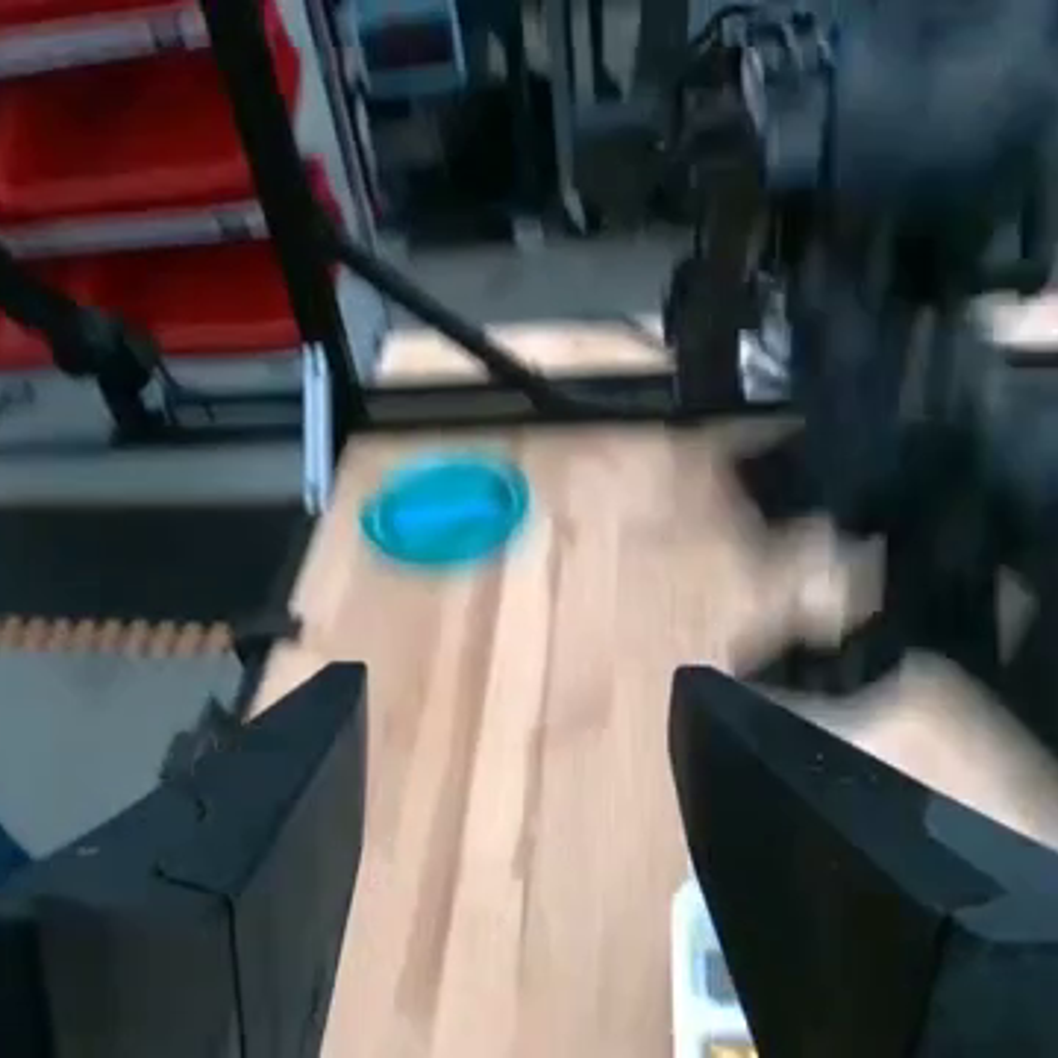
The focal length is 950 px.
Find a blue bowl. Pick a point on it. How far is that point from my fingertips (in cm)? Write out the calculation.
Where the fingertips would meet: at (524, 695), depth ≈ 10.9 cm
Blue bowl: at (445, 506), depth ≈ 89.2 cm
Forward = object depth - fingertip depth = 89.2 - 10.9 = 78.3 cm
Right of the fingertips ≈ 0.2 cm
Down from the fingertips ≈ -4.3 cm
Straight-line distance = √(forward² + right² + down²) = √(78.3² + 0.2² + (-4.3)²) = 78.4 cm
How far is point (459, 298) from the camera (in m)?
2.852
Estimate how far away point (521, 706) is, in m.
0.709
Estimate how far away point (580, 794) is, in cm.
64.7
